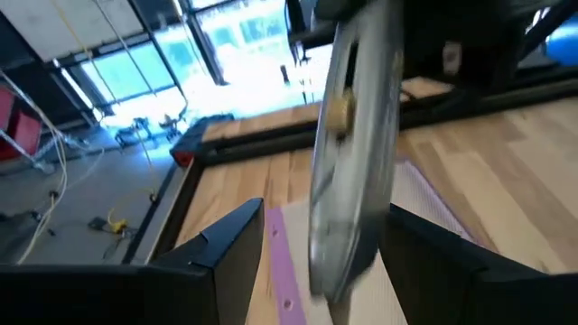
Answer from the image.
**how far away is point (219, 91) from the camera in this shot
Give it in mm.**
3239

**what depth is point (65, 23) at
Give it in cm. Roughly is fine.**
265

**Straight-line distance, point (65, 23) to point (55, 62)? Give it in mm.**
451

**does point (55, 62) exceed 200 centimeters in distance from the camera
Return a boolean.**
true

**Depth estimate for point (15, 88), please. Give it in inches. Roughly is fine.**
117

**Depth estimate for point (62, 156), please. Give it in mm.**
3183

